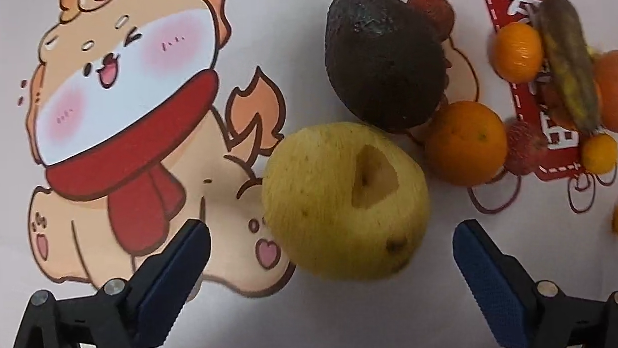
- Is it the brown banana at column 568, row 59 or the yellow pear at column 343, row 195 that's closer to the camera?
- the yellow pear
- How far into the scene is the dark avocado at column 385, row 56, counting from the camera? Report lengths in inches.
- 4.8 inches
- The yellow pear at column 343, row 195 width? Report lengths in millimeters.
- 65 millimeters
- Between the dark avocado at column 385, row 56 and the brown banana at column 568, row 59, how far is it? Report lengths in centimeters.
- 10.8 centimeters
